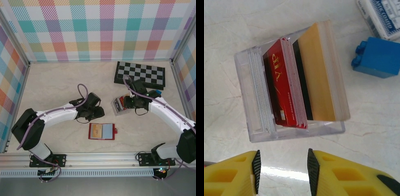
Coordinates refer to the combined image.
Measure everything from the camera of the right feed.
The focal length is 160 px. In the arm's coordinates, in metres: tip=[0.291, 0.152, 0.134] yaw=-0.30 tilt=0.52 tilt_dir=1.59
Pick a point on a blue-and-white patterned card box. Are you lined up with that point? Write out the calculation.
Blue-and-white patterned card box: at (391, 16)
Going straight down, the gripper lands at: (299, 127)
Error right in the picture: about 0.103 m
Error up in the picture: about 0.126 m
Picture right, in the arm's axes = (cos(yaw), sin(yaw)) = (cos(-0.30), sin(-0.30)) = (0.955, -0.296)
Picture up, in the arm's axes = (-sin(yaw), cos(yaw)) = (0.296, 0.955)
Move = error right * picture right + error up * picture up = 0.103 * (0.955, -0.296) + 0.126 * (0.296, 0.955) = (0.136, 0.090) m
Target = tip + move = (0.291, 0.152) + (0.136, 0.090) = (0.427, 0.242) m
Length of the move = sqrt(0.136^2 + 0.090^2) = 0.163 m
Lined up (within 0.02 m)? 0.163 >= 0.02, so no
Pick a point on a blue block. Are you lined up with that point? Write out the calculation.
Blue block: at (379, 57)
Going straight down, the gripper lands at: (299, 127)
Error right in the picture: about 0.086 m
Error up in the picture: about 0.079 m
Picture right, in the arm's axes = (cos(yaw), sin(yaw)) = (cos(-0.30), sin(-0.30)) = (0.955, -0.296)
Picture up, in the arm's axes = (-sin(yaw), cos(yaw)) = (0.296, 0.955)
Move = error right * picture right + error up * picture up = 0.086 * (0.955, -0.296) + 0.079 * (0.296, 0.955) = (0.106, 0.050) m
Target = tip + move = (0.291, 0.152) + (0.106, 0.050) = (0.397, 0.202) m
Length of the move = sqrt(0.106^2 + 0.050^2) = 0.117 m
Lined up (within 0.02 m)? 0.117 >= 0.02, so no
